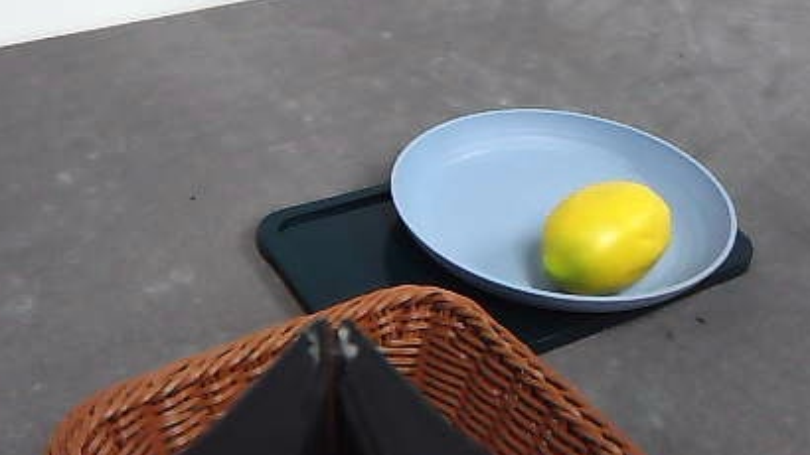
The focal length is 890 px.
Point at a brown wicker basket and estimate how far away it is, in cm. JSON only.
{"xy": [475, 376], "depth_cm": 39.4}
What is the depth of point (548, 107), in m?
0.70
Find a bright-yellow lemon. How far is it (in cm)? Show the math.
Pixel: (607, 238)
Opposite edges: (542, 237), (670, 237)
Span in the image = 670 - 542 = 128 px
Real span ≈ 6.9 cm
Distance = focal length · real span / span in the image = 890 · 6.9 / 128 = 48.0 cm
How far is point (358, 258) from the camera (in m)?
0.53
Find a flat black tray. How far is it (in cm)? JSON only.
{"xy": [326, 258], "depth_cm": 53.1}
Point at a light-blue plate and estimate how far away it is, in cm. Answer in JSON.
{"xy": [514, 179], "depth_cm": 60.6}
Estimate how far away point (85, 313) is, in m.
0.49
